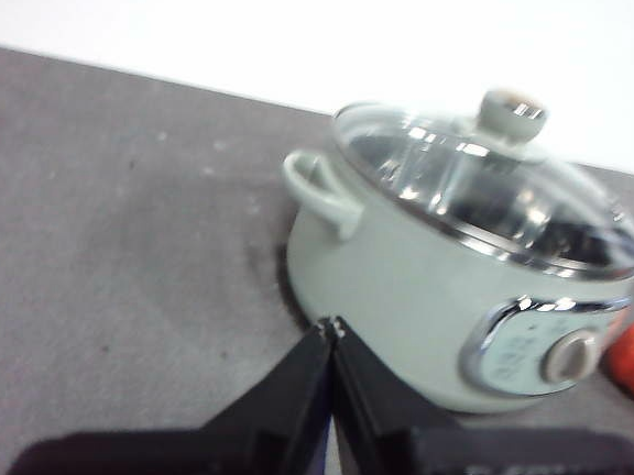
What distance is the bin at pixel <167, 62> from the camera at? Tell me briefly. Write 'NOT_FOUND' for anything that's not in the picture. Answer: NOT_FOUND
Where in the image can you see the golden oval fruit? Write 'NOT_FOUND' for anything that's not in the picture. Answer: NOT_FOUND
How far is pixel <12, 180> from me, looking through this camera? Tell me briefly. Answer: Approximately 0.435 m.
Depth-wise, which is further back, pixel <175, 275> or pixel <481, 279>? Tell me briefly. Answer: Pixel <175, 275>, it's more distant.
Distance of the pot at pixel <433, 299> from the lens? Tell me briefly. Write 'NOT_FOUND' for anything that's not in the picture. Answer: Depth: 0.291 m.
